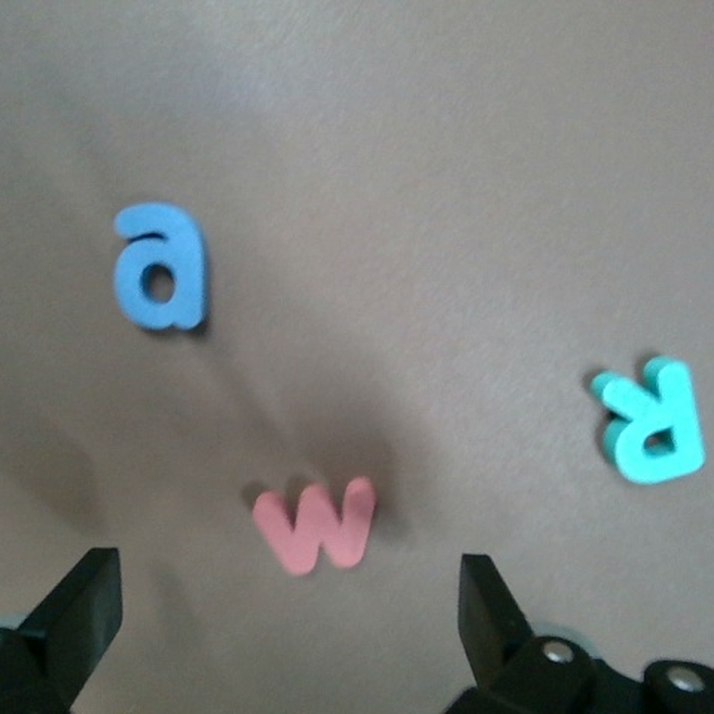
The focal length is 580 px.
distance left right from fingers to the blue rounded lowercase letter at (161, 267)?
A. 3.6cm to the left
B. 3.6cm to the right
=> A. 3.6cm to the left
